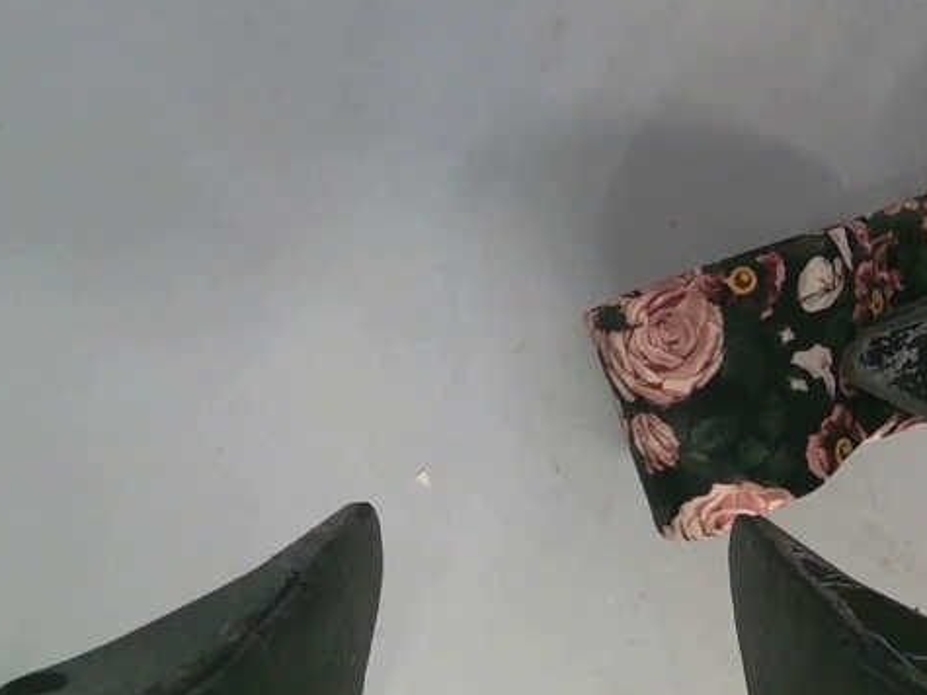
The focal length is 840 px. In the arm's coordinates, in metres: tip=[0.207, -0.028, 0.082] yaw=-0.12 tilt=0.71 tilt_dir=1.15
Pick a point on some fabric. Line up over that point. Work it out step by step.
Fabric: pixel (748, 420)
Where the gripper would land: (481, 444)
Offset right in the picture: about 0.054 m
Offset up in the picture: about 0.012 m
Picture right, in the arm's axes = (cos(yaw), sin(yaw)) = (cos(-0.12), sin(-0.12)) = (0.993, -0.120)
Picture up, in the arm's axes = (-sin(yaw), cos(yaw)) = (0.120, 0.993)
Move = offset right * picture right + offset up * picture up = 0.054 * (0.993, -0.120) + 0.012 * (0.120, 0.993) = (0.055, 0.005) m
New position = tip + move = (0.207, -0.028) + (0.055, 0.005) = (0.262, -0.023) m
Distance to move = sqrt(0.055^2 + 0.005^2) = 0.055 m
Lined up before the move (within 0.02 m)? 0.055 >= 0.02, so no
